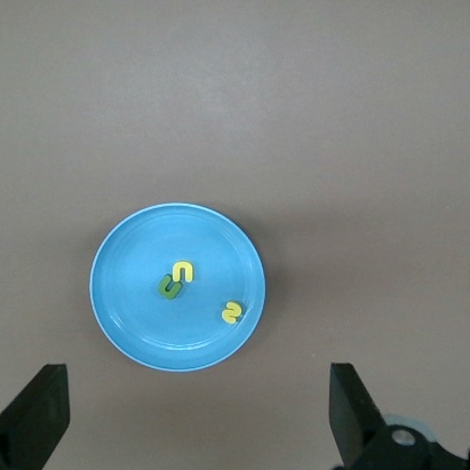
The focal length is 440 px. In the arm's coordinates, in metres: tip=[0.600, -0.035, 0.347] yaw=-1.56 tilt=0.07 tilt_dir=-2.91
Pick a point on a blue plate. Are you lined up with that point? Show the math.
Blue plate: at (181, 334)
Spot straight below the gripper: (215, 213)
Gap right in the picture ~ -0.044 m
Gap up in the picture ~ -0.148 m
Picture right, in the arm's axes = (cos(yaw), sin(yaw)) = (cos(-1.56), sin(-1.56)) = (0.011, -1.000)
Picture up, in the arm's axes = (-sin(yaw), cos(yaw)) = (1.000, 0.011)
Move = gap right * picture right + gap up * picture up = -0.044 * (0.011, -1.000) + (-0.148) * (1.000, 0.011) = (-0.148, 0.042) m
Target = tip + move = (0.600, -0.035) + (-0.148, 0.042) = (0.452, 0.007) m
Distance to move = sqrt((-0.148)**2 + 0.042**2) = 0.154 m
Lined up (within 0.02 m)? 0.154 >= 0.02, so no
